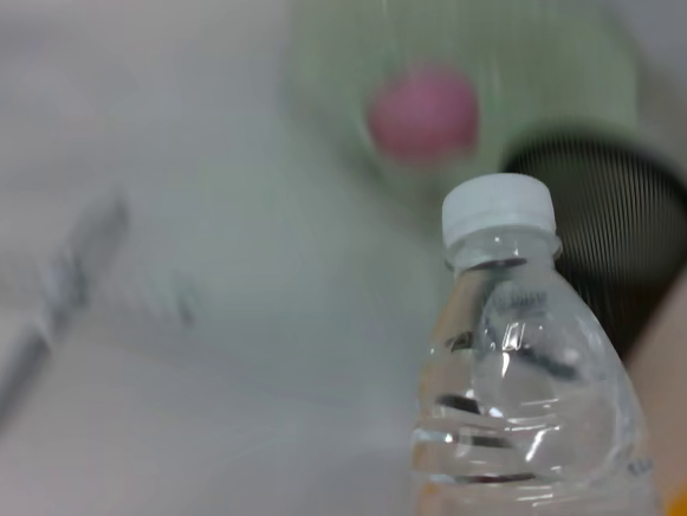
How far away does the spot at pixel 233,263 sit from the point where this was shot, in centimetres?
39.6 centimetres.

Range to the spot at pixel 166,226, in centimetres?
41.0 centimetres.

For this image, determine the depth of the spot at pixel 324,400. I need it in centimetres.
34.3 centimetres.

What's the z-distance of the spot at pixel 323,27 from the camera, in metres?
0.463 metres.

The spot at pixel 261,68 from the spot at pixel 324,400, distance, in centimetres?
28.4 centimetres.

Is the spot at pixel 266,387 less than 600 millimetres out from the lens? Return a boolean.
True

